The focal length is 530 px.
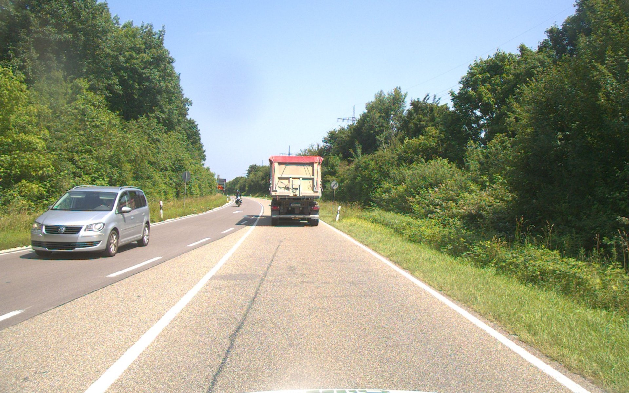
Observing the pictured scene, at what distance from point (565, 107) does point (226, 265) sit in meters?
10.2

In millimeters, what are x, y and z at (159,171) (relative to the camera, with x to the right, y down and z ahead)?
(-15485, -1991, 51034)

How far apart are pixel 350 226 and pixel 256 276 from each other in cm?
1537

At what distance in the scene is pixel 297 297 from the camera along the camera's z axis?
8164 millimetres

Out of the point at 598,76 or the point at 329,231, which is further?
the point at 329,231

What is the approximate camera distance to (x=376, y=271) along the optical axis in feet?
36.3

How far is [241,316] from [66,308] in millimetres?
2378

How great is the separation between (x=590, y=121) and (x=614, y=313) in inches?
318

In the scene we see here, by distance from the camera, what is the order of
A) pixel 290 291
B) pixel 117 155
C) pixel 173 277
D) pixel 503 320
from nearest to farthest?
pixel 503 320 < pixel 290 291 < pixel 173 277 < pixel 117 155

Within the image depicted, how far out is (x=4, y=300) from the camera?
7.62 m

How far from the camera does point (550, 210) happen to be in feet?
52.0

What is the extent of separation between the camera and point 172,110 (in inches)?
3132

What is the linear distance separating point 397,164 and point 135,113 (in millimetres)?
34137

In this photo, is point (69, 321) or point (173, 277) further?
point (173, 277)

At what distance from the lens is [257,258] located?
1313 centimetres

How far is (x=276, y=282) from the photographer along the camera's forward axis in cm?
961

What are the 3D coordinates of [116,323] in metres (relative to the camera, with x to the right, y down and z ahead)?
(-2.44, 1.49, 6.36)

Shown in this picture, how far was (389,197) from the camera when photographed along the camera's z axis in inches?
1459

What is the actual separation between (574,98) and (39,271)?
14.0 meters

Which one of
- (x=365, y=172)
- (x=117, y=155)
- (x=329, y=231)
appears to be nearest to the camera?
(x=329, y=231)

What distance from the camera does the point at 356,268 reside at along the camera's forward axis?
11330 millimetres

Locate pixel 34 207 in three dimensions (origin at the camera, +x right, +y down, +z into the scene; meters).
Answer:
(-12.53, 0.61, 23.24)

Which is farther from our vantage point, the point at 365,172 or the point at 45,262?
the point at 365,172
